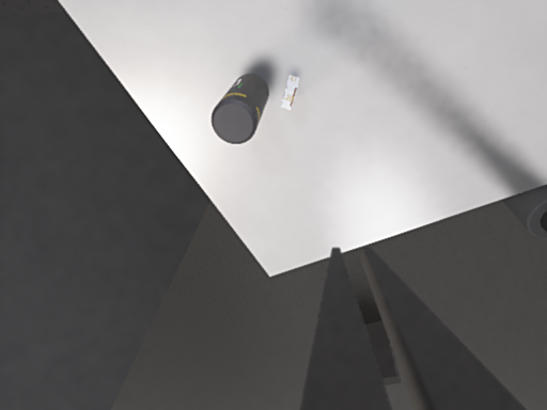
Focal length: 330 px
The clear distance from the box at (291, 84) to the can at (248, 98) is 2.1 centimeters.
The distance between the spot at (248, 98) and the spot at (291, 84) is 7.6 centimeters.
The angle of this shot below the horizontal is 56 deg.
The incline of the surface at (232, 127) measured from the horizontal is 0 deg.
